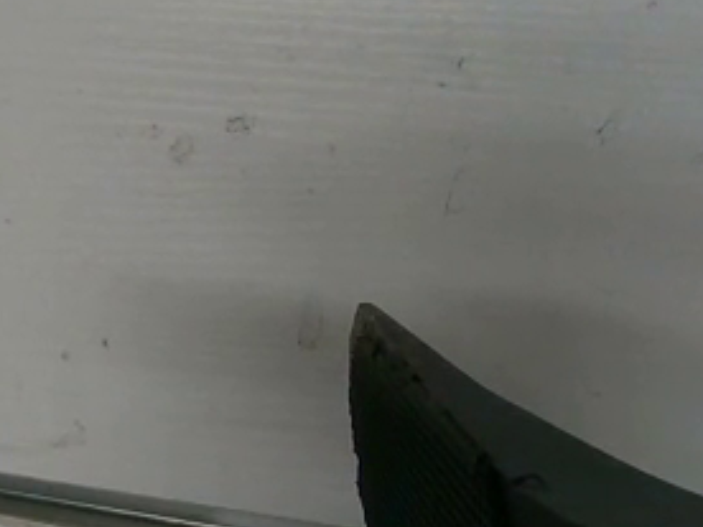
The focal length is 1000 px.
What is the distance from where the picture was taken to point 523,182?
22.4cm

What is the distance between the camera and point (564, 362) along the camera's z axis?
23.9 cm

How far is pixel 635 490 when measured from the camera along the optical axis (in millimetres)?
88

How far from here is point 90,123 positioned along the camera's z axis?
233 mm

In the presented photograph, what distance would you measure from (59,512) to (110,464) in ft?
0.082

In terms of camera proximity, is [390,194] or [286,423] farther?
[286,423]

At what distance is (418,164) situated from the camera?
225 mm

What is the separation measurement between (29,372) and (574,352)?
13.9 centimetres

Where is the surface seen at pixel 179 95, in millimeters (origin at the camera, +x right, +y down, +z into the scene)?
(-40, -39, 227)

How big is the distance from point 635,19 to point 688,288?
0.195 feet

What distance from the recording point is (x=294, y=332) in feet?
0.808

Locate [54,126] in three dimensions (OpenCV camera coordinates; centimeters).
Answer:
(-7.2, -3.3, 23.4)

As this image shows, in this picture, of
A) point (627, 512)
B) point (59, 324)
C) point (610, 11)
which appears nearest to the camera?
point (627, 512)

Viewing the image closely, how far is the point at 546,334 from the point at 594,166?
41mm

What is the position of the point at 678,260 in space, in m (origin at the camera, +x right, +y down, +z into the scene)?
(0.068, -0.001, 0.226)

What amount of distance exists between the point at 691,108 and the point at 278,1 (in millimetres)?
87

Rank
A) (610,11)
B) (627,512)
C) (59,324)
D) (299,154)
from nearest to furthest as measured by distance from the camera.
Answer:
1. (627,512)
2. (610,11)
3. (299,154)
4. (59,324)

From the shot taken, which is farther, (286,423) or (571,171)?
(286,423)

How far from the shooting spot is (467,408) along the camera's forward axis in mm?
106

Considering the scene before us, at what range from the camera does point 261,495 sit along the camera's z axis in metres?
0.266

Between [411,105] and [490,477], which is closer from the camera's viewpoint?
[490,477]

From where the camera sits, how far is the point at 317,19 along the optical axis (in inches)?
8.50

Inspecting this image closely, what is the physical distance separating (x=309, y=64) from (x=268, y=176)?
2.8cm
